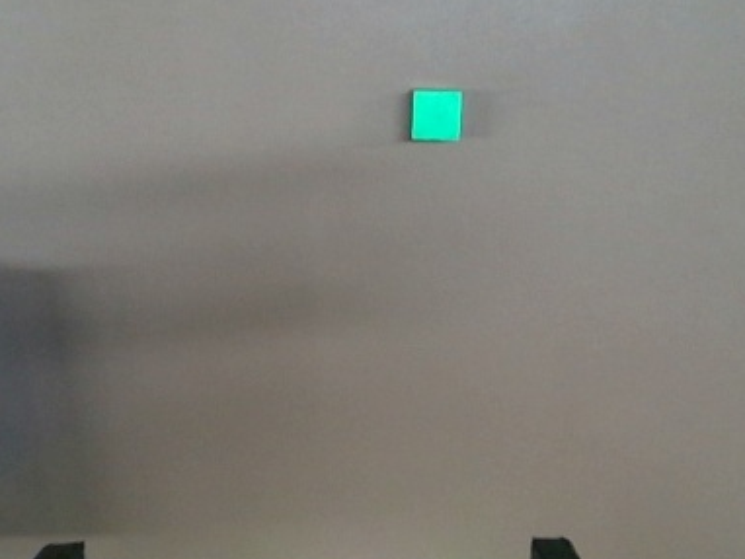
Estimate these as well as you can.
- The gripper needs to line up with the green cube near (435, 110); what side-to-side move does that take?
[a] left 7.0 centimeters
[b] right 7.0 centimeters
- [b] right 7.0 centimeters
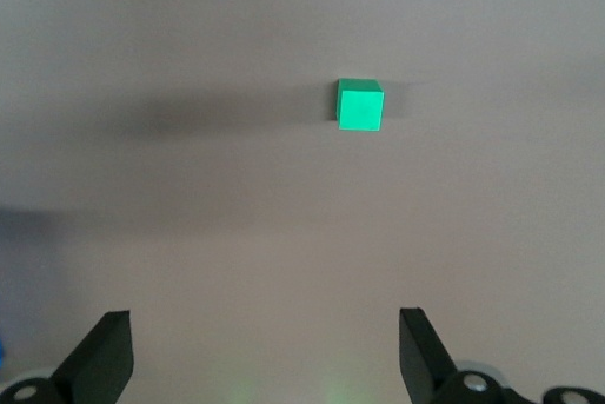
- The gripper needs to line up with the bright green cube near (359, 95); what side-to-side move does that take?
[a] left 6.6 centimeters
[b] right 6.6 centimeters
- [b] right 6.6 centimeters
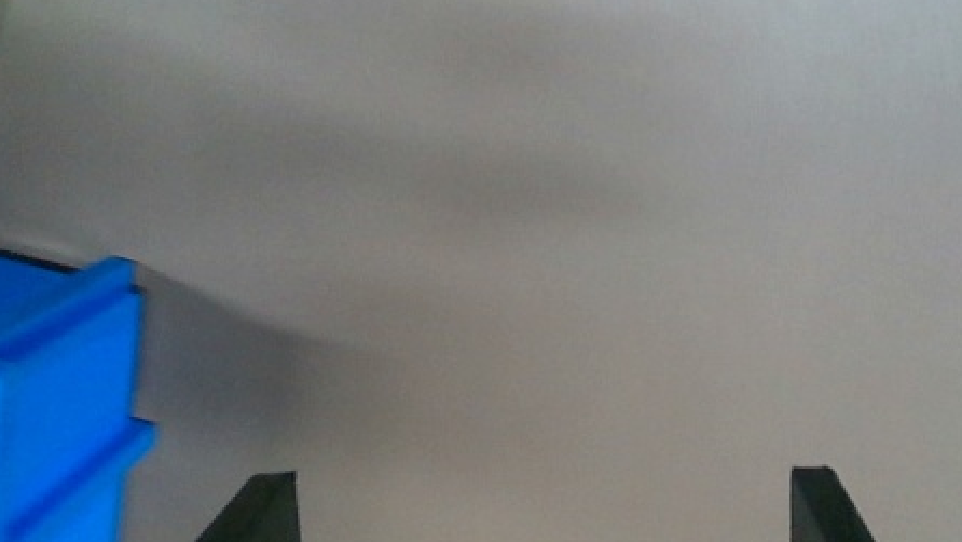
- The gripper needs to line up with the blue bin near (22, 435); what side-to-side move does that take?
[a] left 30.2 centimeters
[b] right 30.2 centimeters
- [a] left 30.2 centimeters
